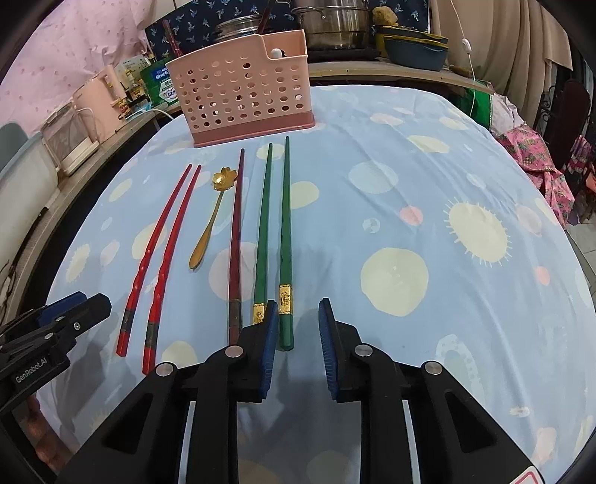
**Compare the depth of pixel (x=403, y=201) and pixel (x=461, y=413); which is closer to the camera?**
pixel (x=461, y=413)

**Measure pixel (x=136, y=326) to the single dark maroon chopstick at (x=235, y=238), straight line. (Unit: inches)**
4.3

**Next, the distance between pixel (x=222, y=269) and pixel (x=124, y=369). (Unit: inches)**
4.5

**Estimate depth: pixel (x=136, y=326). (Unit: inches)**
5.5

**which one closer to camera, pixel (x=222, y=269) or pixel (x=480, y=341)?**
pixel (x=480, y=341)

**what's the real distance pixel (x=461, y=413) to pixel (x=480, y=341)
(Unit: inches)**
3.3

**Judge whether pixel (x=124, y=369) lies more than 8 inches away from the camera. Return a boolean.**
false

**Compare the depth of the single dark maroon chopstick at (x=235, y=238) and pixel (x=176, y=425). Which is farther?**
single dark maroon chopstick at (x=235, y=238)

